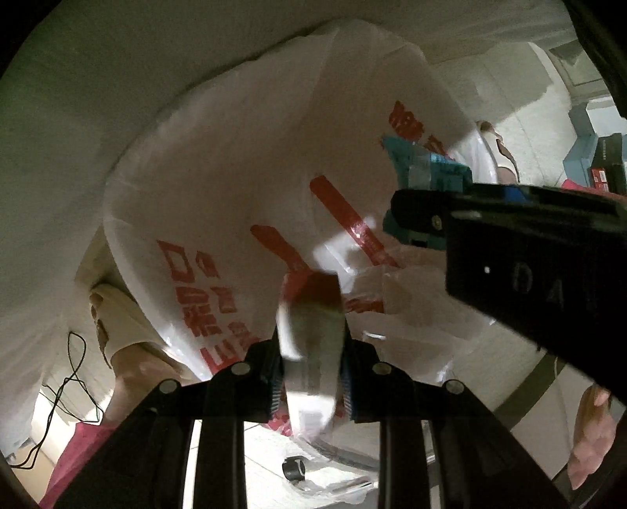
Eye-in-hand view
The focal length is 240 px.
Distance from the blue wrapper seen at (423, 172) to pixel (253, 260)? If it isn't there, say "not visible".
They're about 0.213 metres apart.
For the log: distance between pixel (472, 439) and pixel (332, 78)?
0.199 metres or so.
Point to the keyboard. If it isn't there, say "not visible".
not visible
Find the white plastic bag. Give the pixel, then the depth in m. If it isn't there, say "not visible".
(255, 188), 0.270 metres
